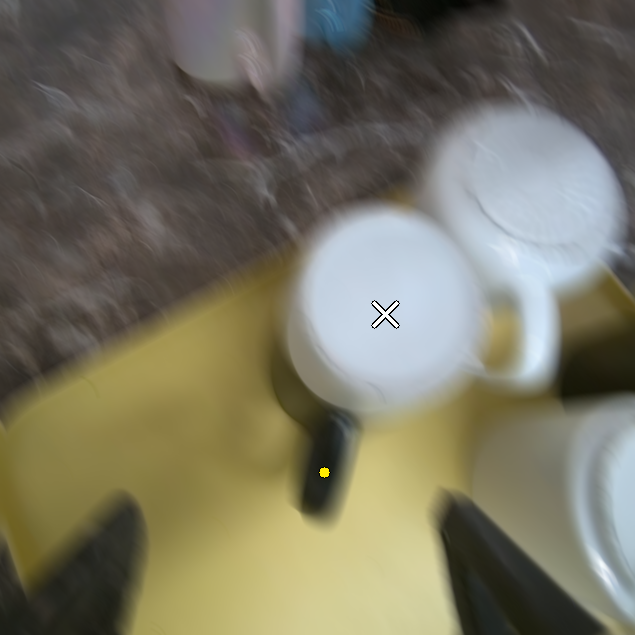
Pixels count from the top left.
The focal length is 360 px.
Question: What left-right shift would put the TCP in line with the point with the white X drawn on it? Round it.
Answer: Right: 3 centimeters.

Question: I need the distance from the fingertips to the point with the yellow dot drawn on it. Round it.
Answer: 5 centimeters.

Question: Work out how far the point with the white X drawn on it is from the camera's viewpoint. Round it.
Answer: 12 centimeters.

